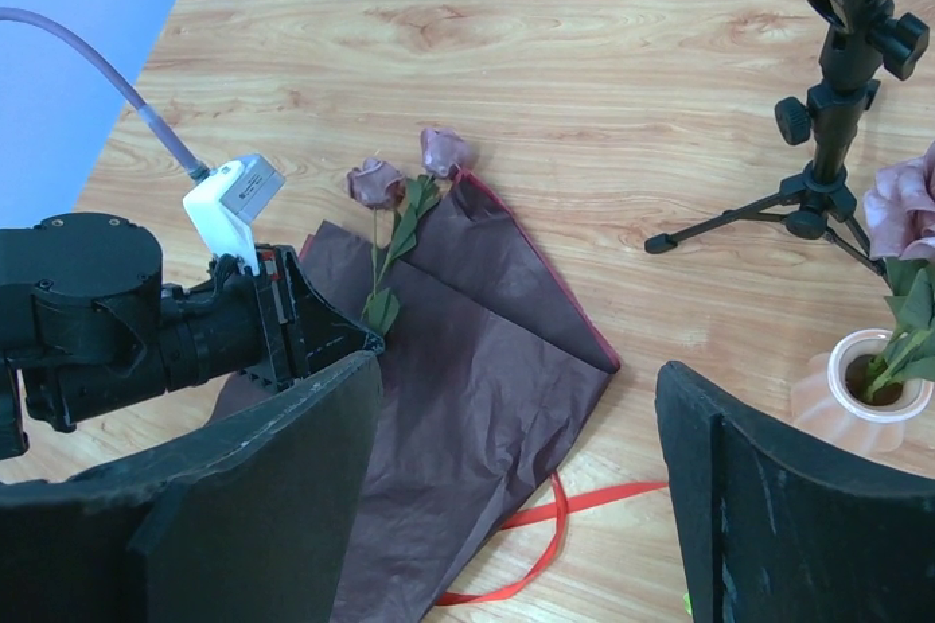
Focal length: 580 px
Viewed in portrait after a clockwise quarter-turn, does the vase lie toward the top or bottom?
bottom
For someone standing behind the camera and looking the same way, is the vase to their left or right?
right
